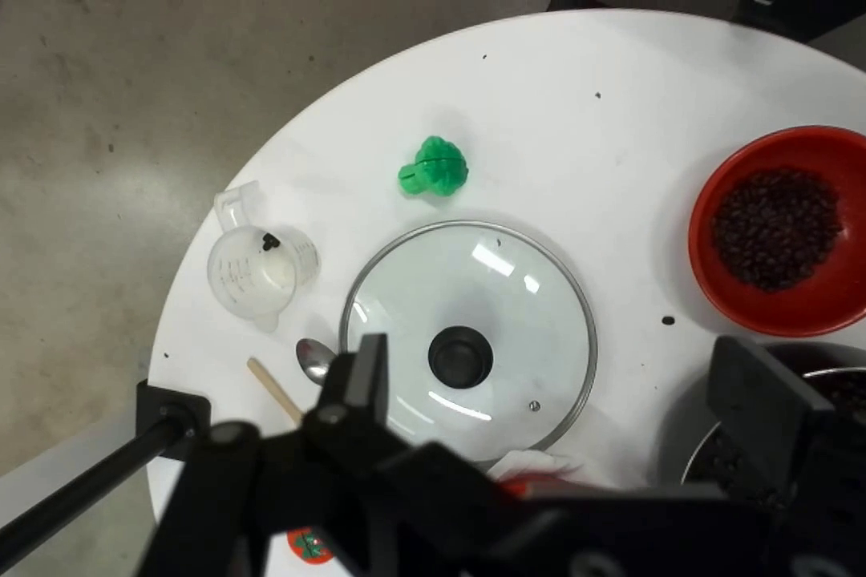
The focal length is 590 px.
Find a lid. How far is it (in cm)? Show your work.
Location: (472, 299)
Endpoints: (408, 233), (539, 448)
Size in pixels = sqrt((539 - 408)^2 + (448 - 233)^2) = 252 px
Real size ≈ 24.6 cm
Depth = focal length * real size / size in pixels = 590 * 24.6 / 252 = 57.6 cm
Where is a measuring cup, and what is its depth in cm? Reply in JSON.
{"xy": [262, 261], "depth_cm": 59.3}
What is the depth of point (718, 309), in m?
0.48
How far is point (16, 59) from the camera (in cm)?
141.4
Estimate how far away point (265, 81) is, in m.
1.32
